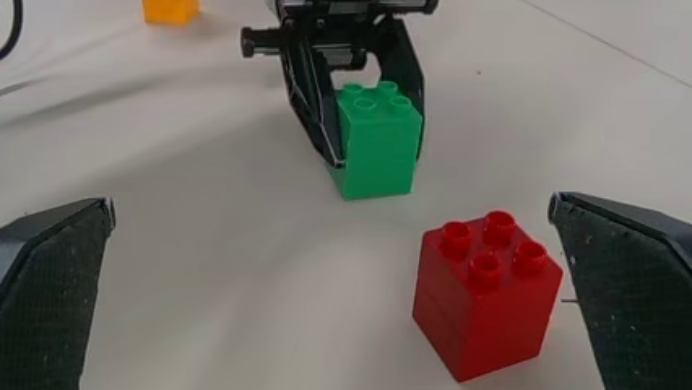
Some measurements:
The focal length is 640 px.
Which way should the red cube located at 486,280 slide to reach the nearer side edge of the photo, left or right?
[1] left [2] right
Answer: [2] right
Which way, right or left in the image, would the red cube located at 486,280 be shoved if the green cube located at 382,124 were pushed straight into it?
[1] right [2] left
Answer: [1] right
